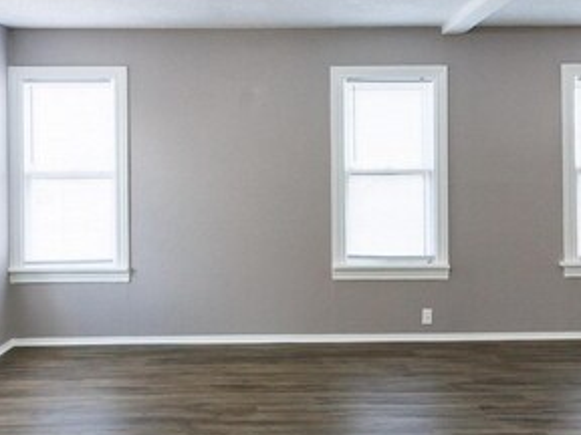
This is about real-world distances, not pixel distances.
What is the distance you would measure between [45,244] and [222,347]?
5.17 ft

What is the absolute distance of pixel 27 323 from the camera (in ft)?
15.6

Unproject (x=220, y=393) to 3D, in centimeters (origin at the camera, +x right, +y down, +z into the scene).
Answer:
(-42, 105, 376)

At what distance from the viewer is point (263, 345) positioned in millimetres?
4757

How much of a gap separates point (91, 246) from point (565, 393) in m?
3.41

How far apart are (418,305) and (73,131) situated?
2.98 metres

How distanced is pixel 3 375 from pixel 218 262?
1665mm

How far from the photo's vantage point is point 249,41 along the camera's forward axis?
15.4 feet

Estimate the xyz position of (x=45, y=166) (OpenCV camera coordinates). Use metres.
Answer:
(-1.88, -0.40, 4.66)

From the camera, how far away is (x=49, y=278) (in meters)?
4.71

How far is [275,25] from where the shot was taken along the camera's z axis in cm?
455

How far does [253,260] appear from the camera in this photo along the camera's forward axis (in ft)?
15.7

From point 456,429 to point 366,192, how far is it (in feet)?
6.70

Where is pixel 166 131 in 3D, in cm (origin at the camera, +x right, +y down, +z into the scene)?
(-96, -67, 469)

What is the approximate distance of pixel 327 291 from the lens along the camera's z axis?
4.82m

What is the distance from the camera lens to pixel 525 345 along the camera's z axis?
476 cm

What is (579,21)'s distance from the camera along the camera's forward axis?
4563 mm

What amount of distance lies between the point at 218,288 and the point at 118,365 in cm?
94
